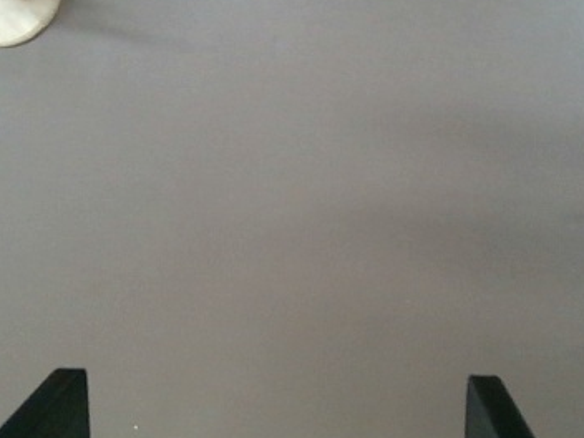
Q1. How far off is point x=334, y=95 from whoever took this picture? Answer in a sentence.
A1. Along the camera's viewing axis, point x=334, y=95 is 60.1 cm out.

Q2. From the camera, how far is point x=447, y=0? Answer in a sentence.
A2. Seen from the camera, point x=447, y=0 lies at a depth of 56.9 cm.

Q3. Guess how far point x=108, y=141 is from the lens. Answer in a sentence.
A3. The camera is separated from point x=108, y=141 by 62.5 cm.

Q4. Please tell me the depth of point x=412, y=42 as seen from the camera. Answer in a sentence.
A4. The distance between the camera and point x=412, y=42 comes out to 58.2 cm.

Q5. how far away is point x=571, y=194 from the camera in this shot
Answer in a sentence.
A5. Point x=571, y=194 appears at a camera distance of 61.8 cm.

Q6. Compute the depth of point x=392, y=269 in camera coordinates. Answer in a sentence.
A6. The range from the camera to point x=392, y=269 is 65.2 cm.

